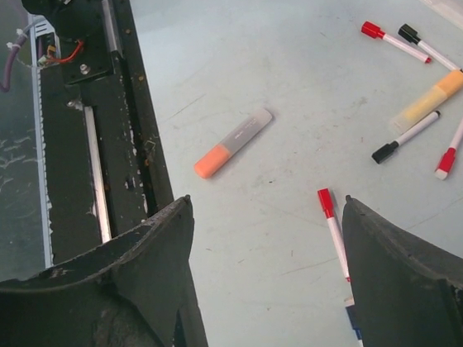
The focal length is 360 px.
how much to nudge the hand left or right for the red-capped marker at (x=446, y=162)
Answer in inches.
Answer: right: 8.2 in
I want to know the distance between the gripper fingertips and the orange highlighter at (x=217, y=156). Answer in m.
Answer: 0.291 m
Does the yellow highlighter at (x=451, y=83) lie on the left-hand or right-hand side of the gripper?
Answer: right
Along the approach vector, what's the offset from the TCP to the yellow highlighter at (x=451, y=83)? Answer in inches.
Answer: 10.9 in
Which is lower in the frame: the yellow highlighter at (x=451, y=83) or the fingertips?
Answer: the fingertips
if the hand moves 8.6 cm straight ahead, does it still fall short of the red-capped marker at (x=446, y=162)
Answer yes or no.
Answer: yes
